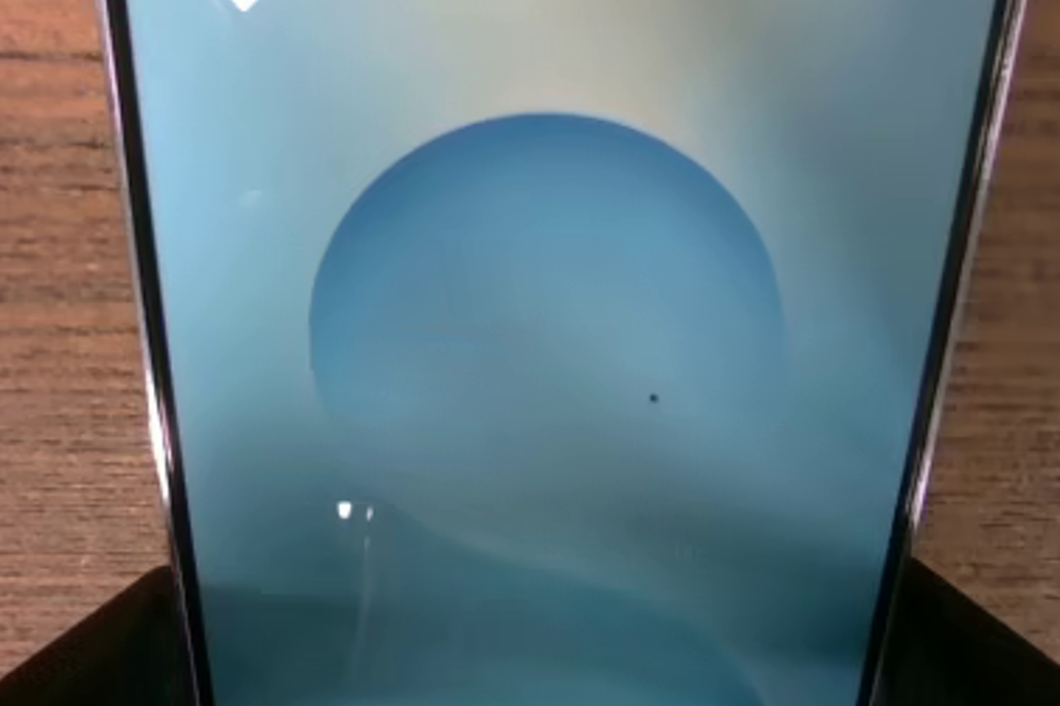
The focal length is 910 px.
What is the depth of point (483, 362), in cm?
8.0
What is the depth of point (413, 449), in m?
0.082
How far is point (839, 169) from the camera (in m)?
0.076
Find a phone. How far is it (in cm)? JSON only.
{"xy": [565, 40], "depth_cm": 7.3}
